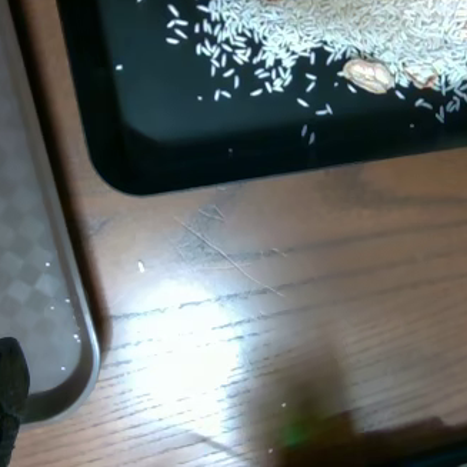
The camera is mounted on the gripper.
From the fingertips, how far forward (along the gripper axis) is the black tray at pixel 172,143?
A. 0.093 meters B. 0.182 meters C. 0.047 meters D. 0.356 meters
B
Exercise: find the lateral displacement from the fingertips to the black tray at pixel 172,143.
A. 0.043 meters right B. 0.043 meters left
B
